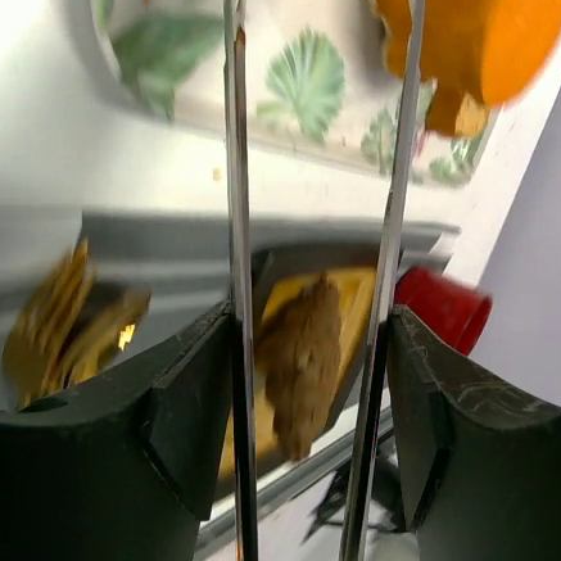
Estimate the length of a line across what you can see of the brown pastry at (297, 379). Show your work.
Physical size ≈ 10.6 cm
Edges: (297, 294), (297, 458)
Apparent size = 458 - 294 = 164 px
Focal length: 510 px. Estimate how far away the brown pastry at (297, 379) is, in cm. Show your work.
Depth = focal length · physical size / apparent size = 510 · 10.6 / 164 = 33.0 cm
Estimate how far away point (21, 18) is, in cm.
16.2
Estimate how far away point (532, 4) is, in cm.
26.4
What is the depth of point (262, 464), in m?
0.395
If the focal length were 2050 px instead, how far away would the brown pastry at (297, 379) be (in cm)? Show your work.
Depth = focal length · physical size / apparent size = 2050 · 10.6 / 164 = 132.5 cm
